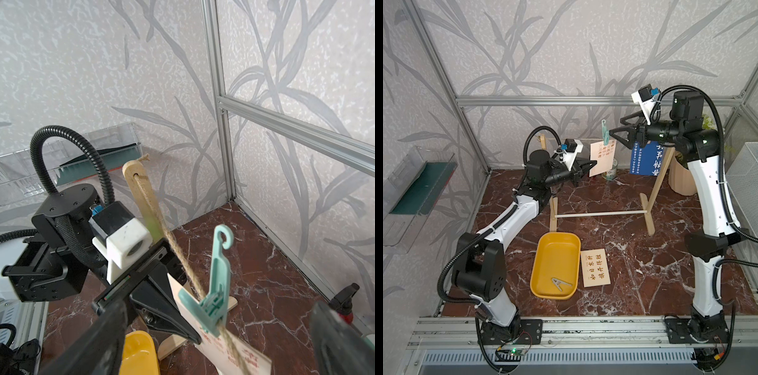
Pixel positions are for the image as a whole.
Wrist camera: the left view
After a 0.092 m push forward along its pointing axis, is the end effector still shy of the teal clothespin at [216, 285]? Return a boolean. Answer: False
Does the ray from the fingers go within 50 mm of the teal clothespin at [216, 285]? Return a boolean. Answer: True
